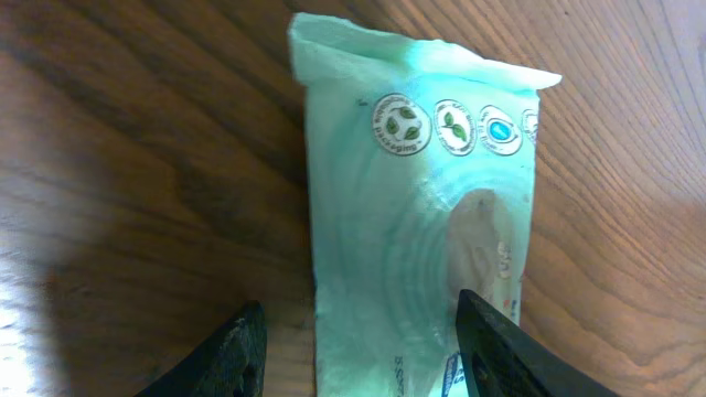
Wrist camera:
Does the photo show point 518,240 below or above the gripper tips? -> above
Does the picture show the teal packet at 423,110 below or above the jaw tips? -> above
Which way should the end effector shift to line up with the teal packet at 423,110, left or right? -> right
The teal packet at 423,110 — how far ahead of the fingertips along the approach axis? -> 2.2 cm
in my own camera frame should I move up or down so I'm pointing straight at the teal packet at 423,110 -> up
